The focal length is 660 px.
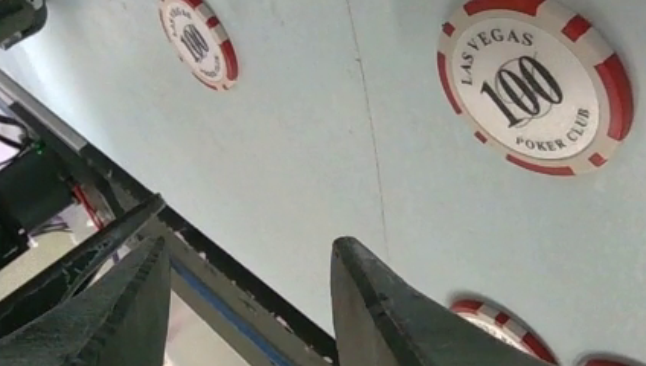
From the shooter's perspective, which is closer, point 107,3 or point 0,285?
point 107,3

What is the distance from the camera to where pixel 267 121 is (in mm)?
229

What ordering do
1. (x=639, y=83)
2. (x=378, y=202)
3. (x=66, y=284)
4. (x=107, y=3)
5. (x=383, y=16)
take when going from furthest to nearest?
1. (x=107, y=3)
2. (x=378, y=202)
3. (x=66, y=284)
4. (x=383, y=16)
5. (x=639, y=83)

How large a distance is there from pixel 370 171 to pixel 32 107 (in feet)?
1.56

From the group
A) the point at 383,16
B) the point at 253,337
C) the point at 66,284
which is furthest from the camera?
the point at 253,337

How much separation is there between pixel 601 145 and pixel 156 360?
9.3cm

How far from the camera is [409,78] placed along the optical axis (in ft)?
0.52

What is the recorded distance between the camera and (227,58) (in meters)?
0.22

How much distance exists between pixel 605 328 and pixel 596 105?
0.07m

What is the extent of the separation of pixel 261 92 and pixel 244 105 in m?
0.02

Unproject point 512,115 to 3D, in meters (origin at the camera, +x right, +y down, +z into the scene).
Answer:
(0.038, -0.014, 0.139)

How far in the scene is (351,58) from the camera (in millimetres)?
170

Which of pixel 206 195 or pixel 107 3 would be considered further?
pixel 206 195

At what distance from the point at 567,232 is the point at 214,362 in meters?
0.53

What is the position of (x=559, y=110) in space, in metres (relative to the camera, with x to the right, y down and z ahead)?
(0.044, -0.014, 0.129)

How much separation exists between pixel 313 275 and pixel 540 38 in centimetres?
18.5

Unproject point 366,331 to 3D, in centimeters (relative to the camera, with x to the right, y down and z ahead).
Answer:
(0.6, 2.3, 10.2)

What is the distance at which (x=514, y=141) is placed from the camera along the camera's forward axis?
0.14m

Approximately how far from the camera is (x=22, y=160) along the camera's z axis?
547mm

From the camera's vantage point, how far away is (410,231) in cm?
20.2

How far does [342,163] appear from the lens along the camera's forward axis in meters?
0.21

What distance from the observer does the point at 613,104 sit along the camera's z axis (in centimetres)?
11.8

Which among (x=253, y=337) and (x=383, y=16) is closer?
(x=383, y=16)
